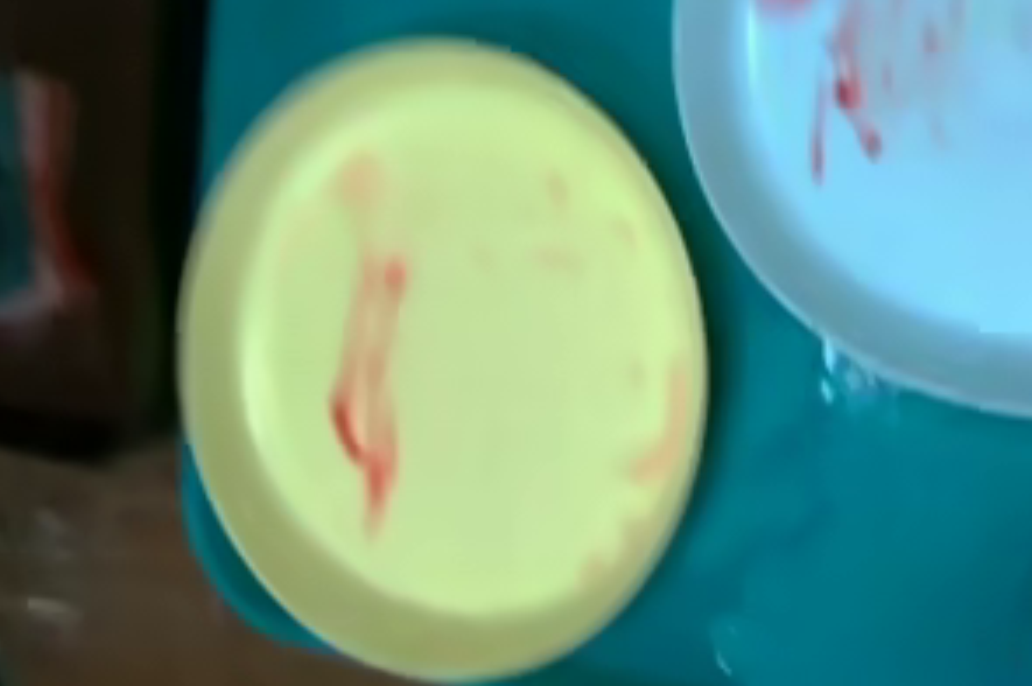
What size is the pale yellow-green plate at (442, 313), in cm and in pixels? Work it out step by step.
True size ≈ 19.0 cm
Opposite edges: (442, 43), (442, 677)
Size in the image = 677 − 43 = 634 px
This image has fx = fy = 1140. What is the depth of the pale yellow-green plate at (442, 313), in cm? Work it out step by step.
Depth = focal length × true size / size in the image = 1140 × 19.0 / 634 = 34.2 cm
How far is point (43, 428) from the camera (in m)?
0.448
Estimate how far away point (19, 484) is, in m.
0.458
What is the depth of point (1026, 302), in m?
0.264
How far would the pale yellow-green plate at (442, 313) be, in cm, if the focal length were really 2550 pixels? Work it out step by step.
Depth = focal length × true size / size in the image = 2550 × 19.0 / 634 = 76.4 cm
